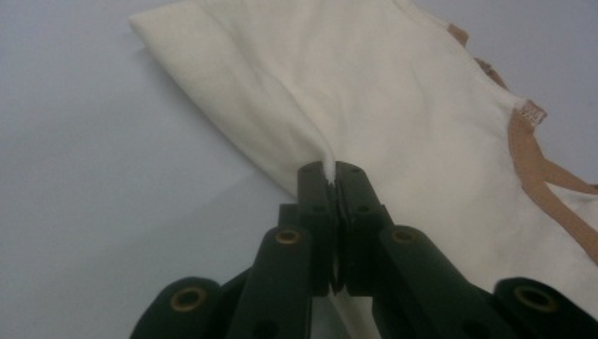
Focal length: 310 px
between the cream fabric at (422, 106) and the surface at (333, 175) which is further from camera The cream fabric at (422, 106).
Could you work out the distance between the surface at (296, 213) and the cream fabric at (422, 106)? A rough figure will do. 8cm.
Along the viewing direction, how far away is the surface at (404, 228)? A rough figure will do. 7cm.
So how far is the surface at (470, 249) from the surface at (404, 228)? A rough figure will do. 3cm.
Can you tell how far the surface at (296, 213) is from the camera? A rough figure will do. 8cm.
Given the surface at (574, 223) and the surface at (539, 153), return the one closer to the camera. The surface at (574, 223).
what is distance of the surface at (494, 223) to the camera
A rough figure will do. 10cm.
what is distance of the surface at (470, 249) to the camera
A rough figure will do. 9cm.
